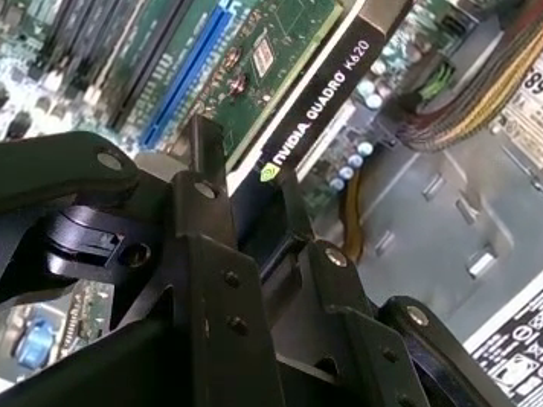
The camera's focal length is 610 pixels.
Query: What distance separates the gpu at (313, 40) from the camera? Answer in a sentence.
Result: The gpu at (313, 40) appears at a camera distance of 0.125 meters.
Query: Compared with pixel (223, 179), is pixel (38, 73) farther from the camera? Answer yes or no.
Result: yes
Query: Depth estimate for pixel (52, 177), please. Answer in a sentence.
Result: Measured from the camera, pixel (52, 177) is 0.094 meters away.
